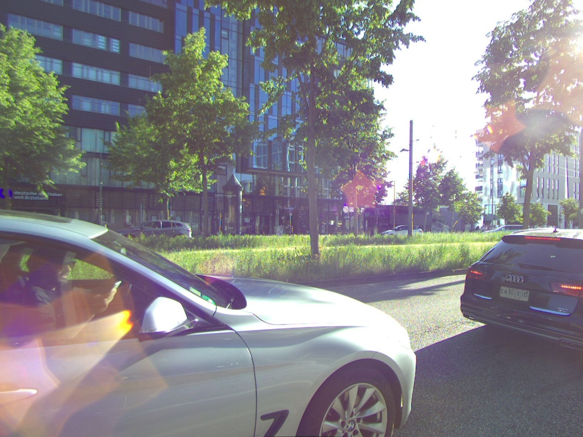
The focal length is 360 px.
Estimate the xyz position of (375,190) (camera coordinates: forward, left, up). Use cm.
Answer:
(3663, -863, 283)

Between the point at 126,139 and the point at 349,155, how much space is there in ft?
55.0

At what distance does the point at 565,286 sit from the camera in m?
3.61

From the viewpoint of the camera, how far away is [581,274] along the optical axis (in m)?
3.66

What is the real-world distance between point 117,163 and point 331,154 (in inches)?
641

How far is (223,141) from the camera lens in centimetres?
1915

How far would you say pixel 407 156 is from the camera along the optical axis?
26.4 meters

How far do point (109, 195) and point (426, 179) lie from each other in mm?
36465

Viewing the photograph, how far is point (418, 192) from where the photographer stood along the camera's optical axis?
42.8 metres

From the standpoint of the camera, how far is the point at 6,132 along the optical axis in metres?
15.6

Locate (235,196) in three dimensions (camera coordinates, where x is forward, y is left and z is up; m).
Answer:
(29.67, 4.59, 1.70)

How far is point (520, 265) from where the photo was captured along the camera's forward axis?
401 cm

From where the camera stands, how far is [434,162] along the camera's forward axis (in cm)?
4234

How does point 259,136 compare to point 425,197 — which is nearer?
point 259,136

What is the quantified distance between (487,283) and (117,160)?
2792 cm

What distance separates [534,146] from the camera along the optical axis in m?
14.9

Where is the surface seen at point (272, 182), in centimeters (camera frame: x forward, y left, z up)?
(4885, 257, 468)

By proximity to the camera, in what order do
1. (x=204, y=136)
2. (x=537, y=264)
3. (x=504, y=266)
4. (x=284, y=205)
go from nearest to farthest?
(x=537, y=264) → (x=504, y=266) → (x=204, y=136) → (x=284, y=205)

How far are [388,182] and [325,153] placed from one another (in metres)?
18.1

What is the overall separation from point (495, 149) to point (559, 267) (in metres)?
11.0

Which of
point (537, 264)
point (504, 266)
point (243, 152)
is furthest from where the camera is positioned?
point (243, 152)

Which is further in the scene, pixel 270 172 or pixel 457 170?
pixel 270 172
